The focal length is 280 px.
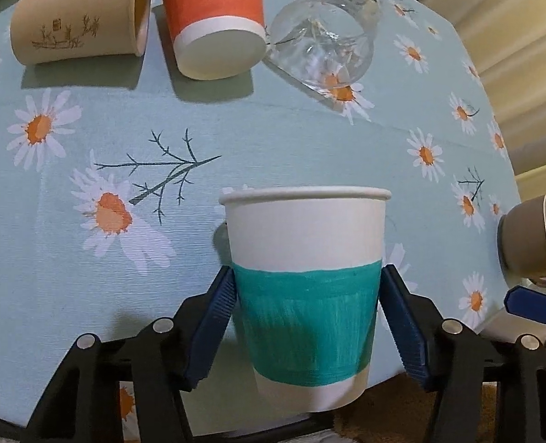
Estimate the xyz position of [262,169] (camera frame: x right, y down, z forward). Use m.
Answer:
(-0.007, -0.031, 0.170)

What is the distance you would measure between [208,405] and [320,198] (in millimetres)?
128

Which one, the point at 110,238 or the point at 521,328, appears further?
the point at 521,328

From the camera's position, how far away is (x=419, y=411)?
0.932 ft

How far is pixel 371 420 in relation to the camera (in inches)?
13.70

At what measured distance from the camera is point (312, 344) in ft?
0.31

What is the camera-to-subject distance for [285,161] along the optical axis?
17.7 cm

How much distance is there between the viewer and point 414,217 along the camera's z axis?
21.0 centimetres

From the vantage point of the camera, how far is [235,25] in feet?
0.40

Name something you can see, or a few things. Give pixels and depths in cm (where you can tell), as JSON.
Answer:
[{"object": "teal band", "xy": [306, 297]}, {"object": "orange-banded cup", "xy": [212, 8], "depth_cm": 11.7}, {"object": "tan cup", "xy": [79, 17]}, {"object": "brown cup", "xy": [533, 237], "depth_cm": 20.7}, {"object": "clear glass", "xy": [327, 30]}]

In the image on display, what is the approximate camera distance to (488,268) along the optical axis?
243 mm

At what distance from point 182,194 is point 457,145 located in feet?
0.95

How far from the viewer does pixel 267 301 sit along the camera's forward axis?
98mm

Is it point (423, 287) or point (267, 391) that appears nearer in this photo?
point (267, 391)

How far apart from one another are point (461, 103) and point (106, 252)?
413mm

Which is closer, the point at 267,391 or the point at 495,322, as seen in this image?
the point at 267,391

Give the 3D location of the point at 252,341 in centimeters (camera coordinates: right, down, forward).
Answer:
(-0.9, 4.9, 10.9)

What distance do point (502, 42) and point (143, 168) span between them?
1.13 m
